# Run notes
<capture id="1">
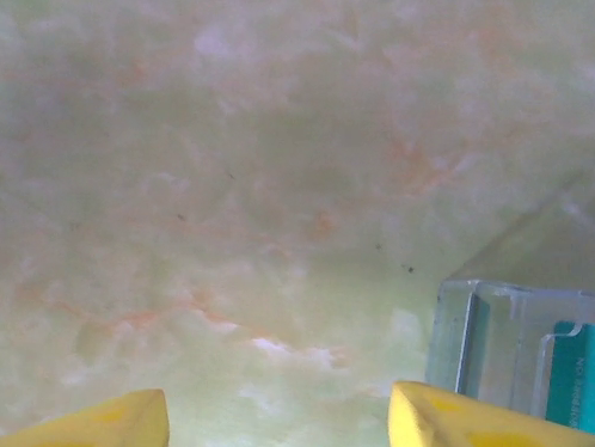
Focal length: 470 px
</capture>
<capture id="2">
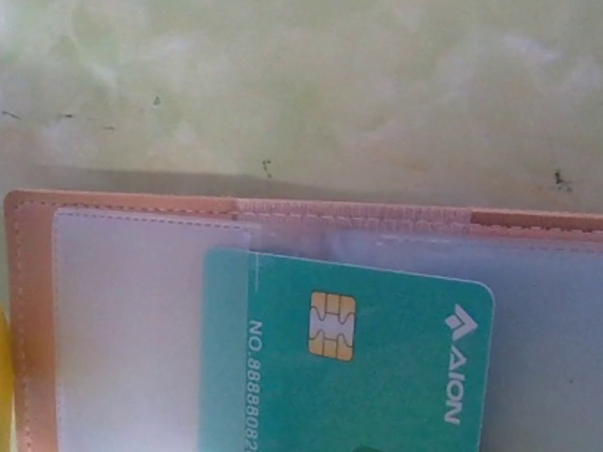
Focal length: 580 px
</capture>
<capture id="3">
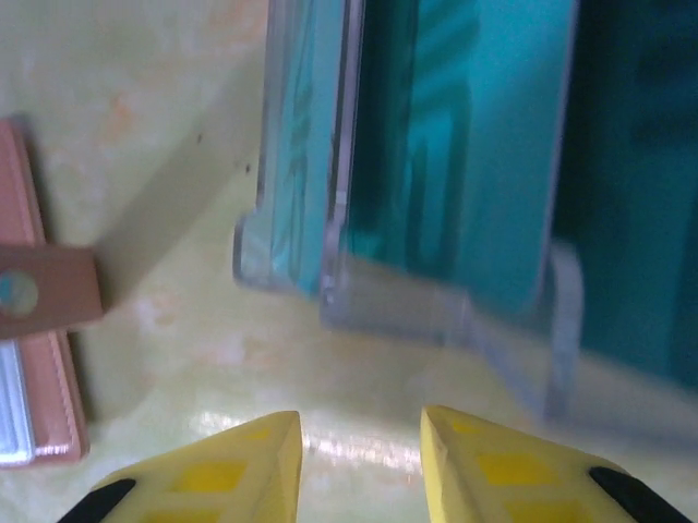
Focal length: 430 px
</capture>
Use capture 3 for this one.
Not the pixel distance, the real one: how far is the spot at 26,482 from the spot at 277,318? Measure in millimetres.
108 mm
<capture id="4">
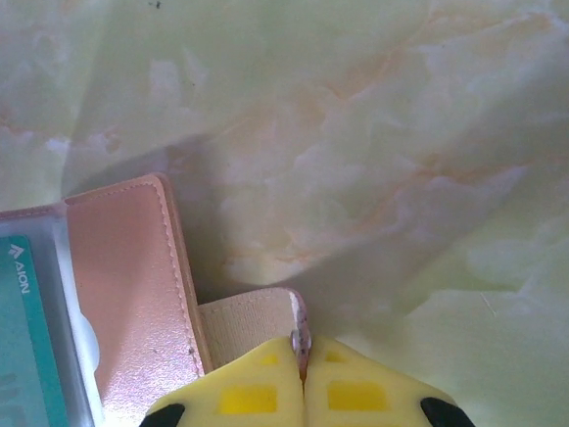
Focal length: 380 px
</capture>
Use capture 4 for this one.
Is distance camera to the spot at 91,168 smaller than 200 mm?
Yes
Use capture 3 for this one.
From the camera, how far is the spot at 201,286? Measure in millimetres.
121 mm
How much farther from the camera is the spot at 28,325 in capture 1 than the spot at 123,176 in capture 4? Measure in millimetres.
73 mm
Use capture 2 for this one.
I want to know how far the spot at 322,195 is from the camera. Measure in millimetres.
108 mm
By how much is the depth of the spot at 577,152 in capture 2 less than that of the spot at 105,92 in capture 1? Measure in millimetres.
139 mm
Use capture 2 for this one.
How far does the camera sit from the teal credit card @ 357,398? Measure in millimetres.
92 mm
